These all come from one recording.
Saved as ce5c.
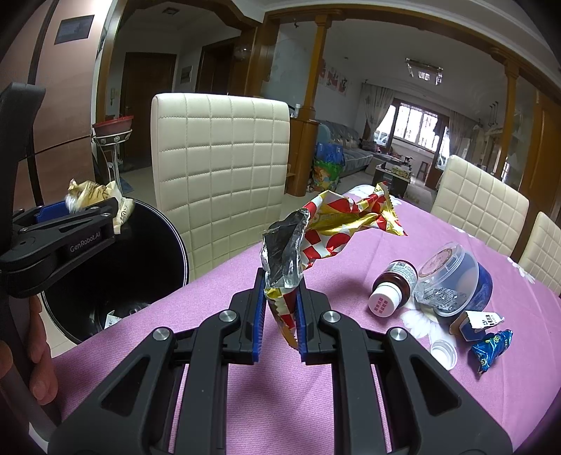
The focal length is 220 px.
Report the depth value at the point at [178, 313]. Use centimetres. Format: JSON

{"value_cm": 17.1}

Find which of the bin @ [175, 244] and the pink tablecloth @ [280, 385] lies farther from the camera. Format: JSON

{"value": "bin"}

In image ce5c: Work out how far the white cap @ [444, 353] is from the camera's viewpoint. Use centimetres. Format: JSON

{"value_cm": 15.0}

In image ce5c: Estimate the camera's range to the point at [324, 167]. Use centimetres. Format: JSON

{"value_cm": 253.9}

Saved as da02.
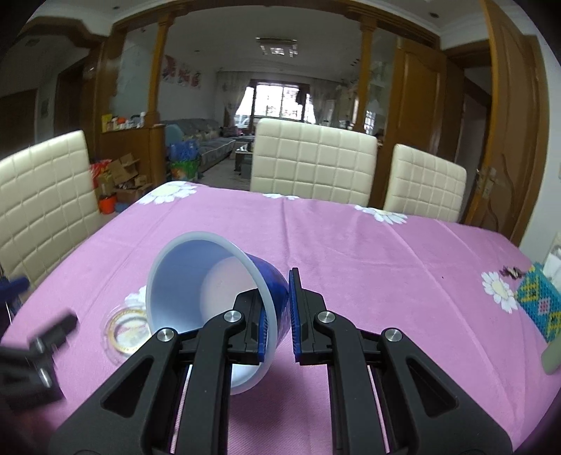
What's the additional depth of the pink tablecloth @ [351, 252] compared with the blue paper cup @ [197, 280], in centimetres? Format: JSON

{"value_cm": 23.0}

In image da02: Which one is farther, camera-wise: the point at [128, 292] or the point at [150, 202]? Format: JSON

{"value": "point at [150, 202]"}

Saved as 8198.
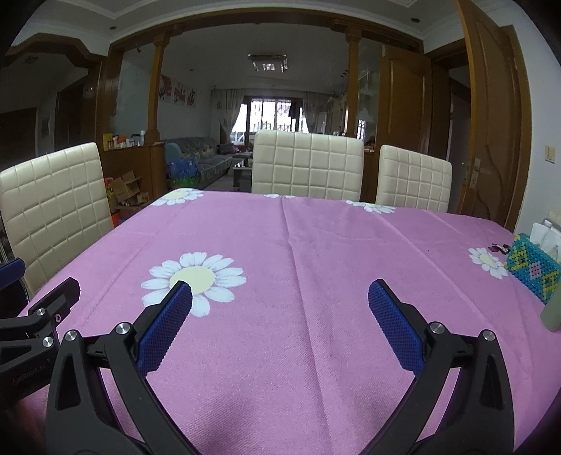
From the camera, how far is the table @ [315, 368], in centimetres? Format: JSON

{"value_cm": 16.0}

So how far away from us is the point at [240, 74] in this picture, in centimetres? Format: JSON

{"value_cm": 387.9}

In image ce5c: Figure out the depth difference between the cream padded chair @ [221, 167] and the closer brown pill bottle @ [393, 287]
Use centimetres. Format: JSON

{"value_cm": 30.3}

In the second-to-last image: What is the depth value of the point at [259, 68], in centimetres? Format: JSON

{"value_cm": 417.8}

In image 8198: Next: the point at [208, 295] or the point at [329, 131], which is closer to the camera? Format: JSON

{"value": "point at [208, 295]"}

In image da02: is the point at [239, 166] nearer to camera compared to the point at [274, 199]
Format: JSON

{"value": false}

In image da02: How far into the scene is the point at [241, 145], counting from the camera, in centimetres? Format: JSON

{"value_cm": 440.6}

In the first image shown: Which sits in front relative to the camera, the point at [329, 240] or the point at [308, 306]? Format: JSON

{"value": "point at [308, 306]"}

